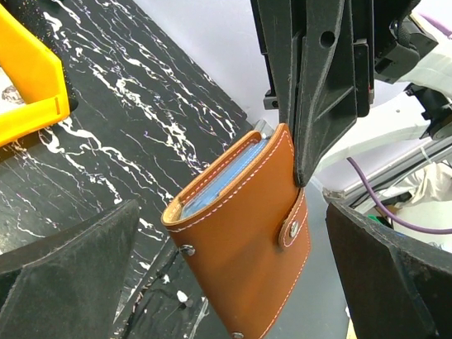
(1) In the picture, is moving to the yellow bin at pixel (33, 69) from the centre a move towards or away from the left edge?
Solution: Towards.
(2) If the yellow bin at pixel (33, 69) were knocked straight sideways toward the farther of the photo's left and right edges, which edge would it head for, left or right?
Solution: Right.
